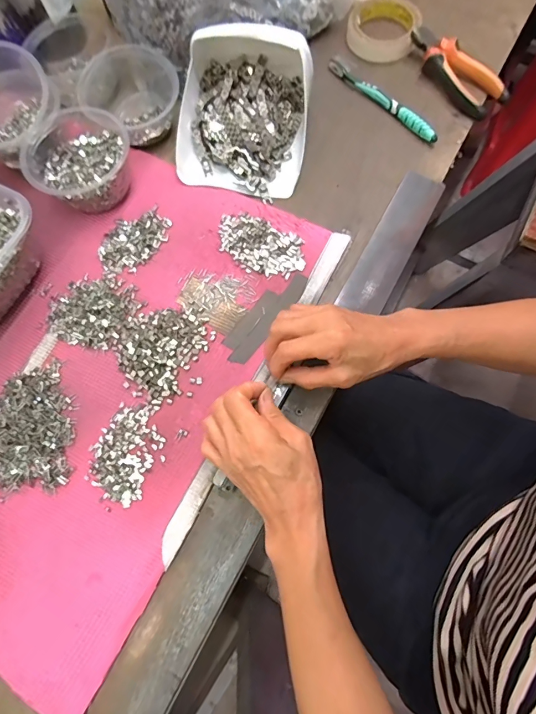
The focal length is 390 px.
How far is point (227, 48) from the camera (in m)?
0.421
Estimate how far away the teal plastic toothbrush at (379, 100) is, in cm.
50.5
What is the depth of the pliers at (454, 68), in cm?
51.0
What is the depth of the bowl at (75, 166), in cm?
45.9
